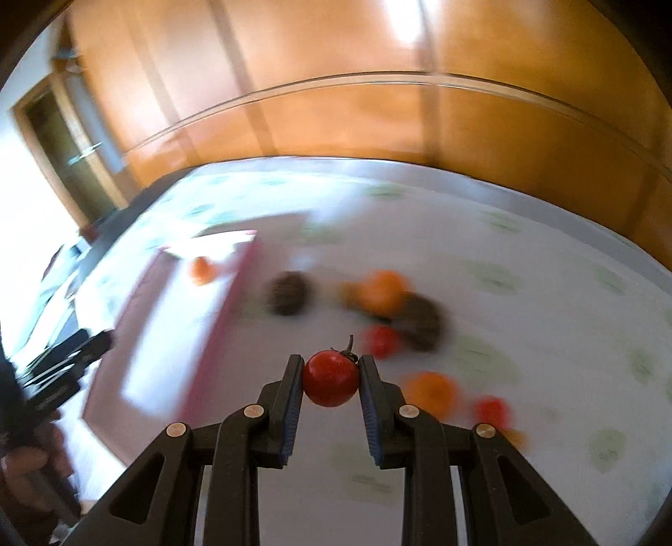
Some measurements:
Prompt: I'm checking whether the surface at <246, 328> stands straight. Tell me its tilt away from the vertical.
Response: 90 degrees

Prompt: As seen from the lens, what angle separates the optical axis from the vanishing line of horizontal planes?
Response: 48 degrees

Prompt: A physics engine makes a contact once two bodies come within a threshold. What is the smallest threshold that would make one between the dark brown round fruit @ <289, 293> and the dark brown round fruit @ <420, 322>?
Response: 3.2 inches

